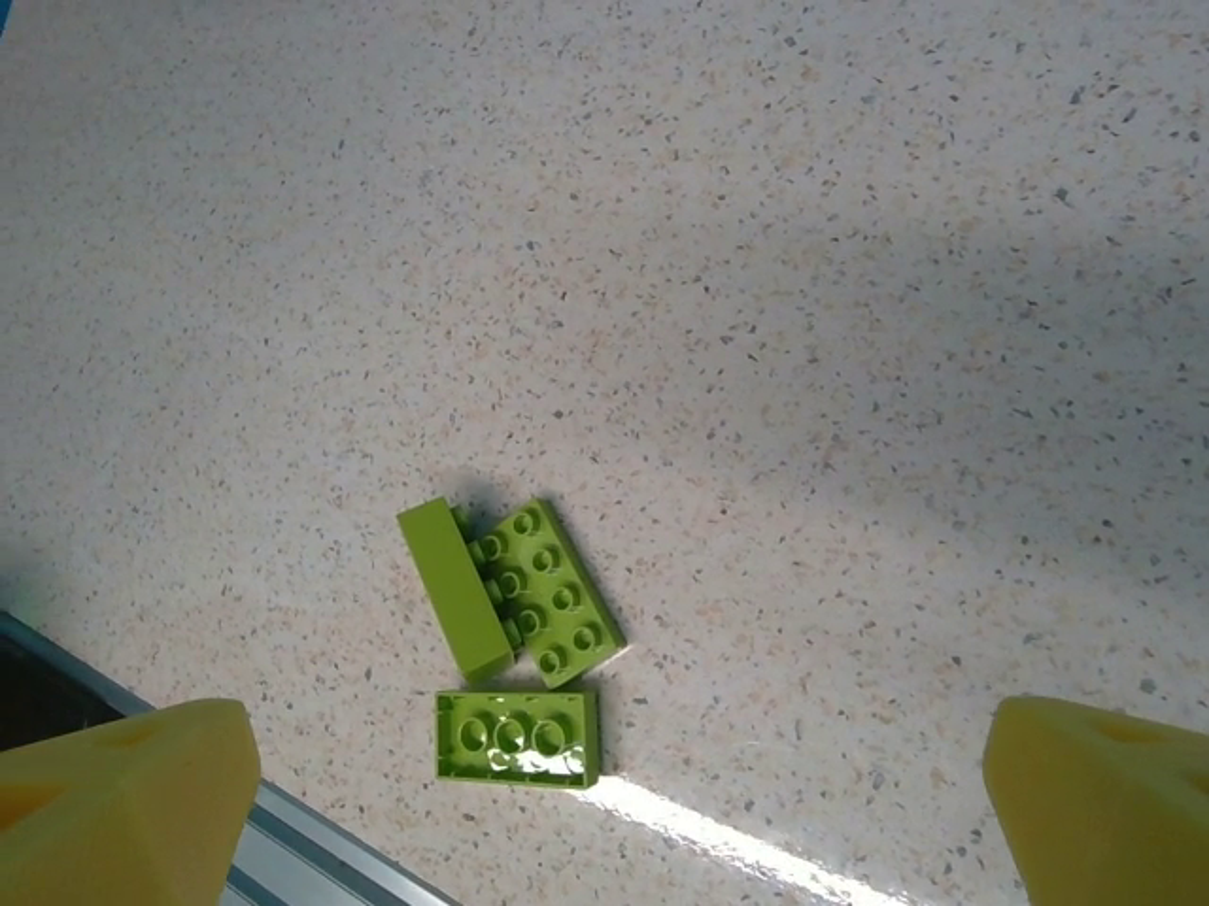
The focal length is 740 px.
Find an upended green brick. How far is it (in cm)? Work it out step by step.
Location: (497, 737)
Opposite edges: (518, 693), (518, 784)
Apparent size = 784 - 693 = 91 px
True size ≈ 3.1 cm
Depth = focal length * true size / apparent size = 740 * 3.1 / 91 = 25.2 cm
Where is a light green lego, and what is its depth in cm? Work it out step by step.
Location: (484, 640)
Opposite edges: (431, 601), (481, 579)
Apparent size = sqrt((481 - 431)^2 + (601 - 579)^2) = 55 px
True size ≈ 1.9 cm
Depth = focal length * true size / apparent size = 740 * 1.9 / 55 = 25.6 cm
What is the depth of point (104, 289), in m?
0.440
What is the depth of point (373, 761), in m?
0.303
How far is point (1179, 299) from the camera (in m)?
0.206
